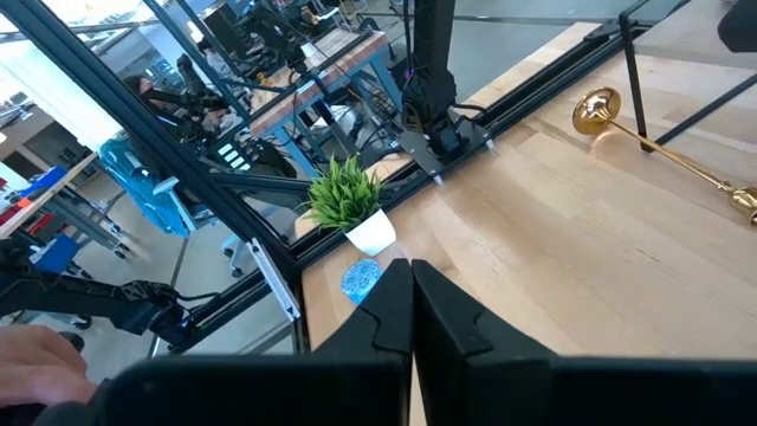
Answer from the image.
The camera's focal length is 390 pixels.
In the gripper's forward direction, the gap from the tips to the gold stem measures 10.6 inches.
From the hand's current position, the gold stem is to the right.
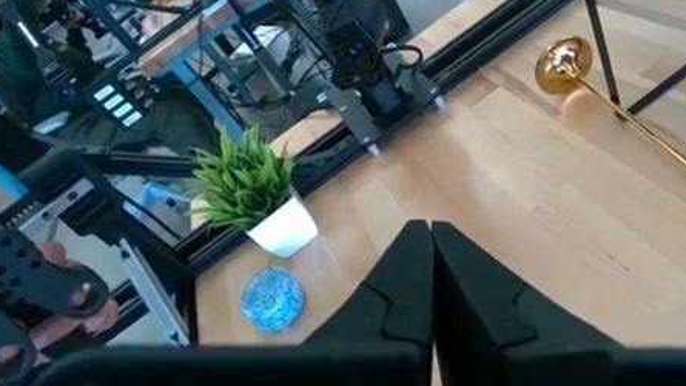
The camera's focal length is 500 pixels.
In the gripper's forward direction, the gap from the tips to the gold stem measures 12.1 inches.
From the hand's current position, the gold stem is to the right.
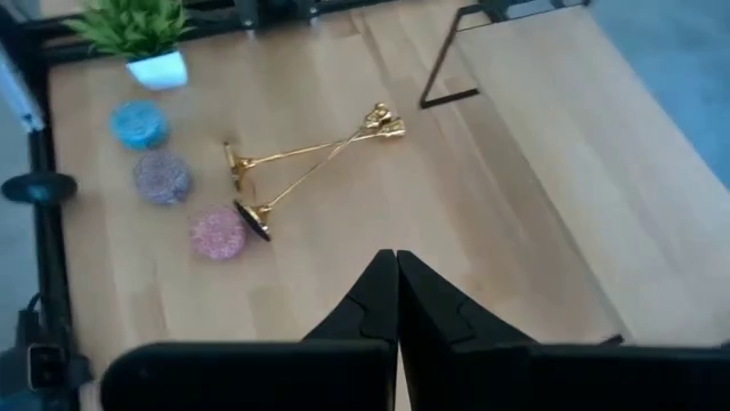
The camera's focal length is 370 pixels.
In the gripper's forward direction, the gap from the tips to the pink patterned disc measures 11.8 inches.
From the hand's current position, the pink patterned disc is to the left.
